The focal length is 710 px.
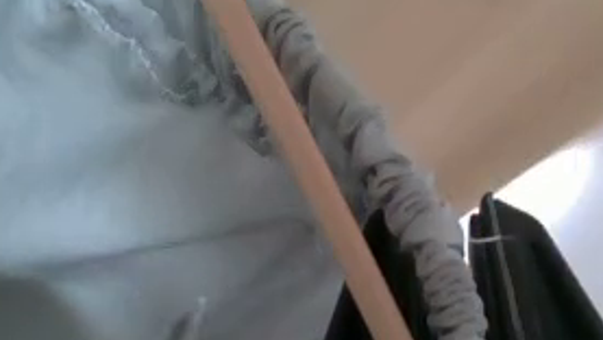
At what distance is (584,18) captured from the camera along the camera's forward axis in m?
0.77

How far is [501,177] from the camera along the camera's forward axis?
38.92 inches

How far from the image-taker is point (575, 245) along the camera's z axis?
82.3 centimetres

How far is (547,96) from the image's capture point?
0.87 meters

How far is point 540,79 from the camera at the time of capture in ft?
2.77

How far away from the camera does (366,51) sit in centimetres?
81.2

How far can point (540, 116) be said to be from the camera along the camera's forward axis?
0.89m
